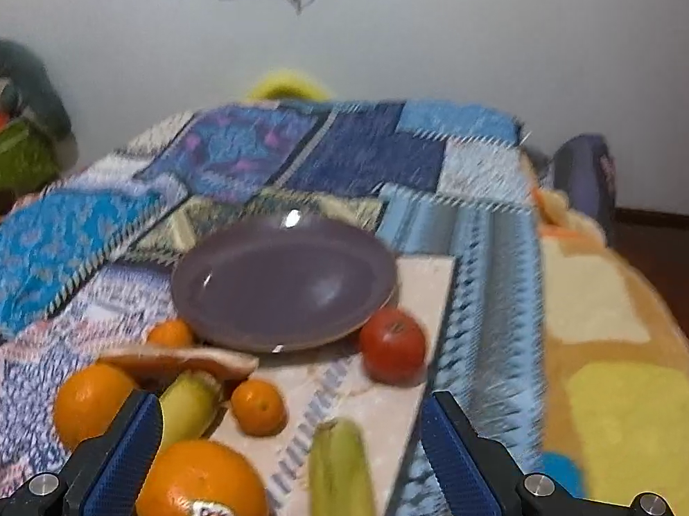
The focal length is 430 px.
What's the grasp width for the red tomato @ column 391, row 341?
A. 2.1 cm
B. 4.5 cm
B. 4.5 cm
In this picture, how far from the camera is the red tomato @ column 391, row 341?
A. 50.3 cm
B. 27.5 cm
B. 27.5 cm
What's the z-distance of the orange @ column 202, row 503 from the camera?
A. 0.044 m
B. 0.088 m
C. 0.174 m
C. 0.174 m
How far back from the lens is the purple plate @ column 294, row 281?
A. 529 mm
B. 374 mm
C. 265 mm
B. 374 mm
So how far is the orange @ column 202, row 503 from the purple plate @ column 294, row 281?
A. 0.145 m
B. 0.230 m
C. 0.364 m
B. 0.230 m
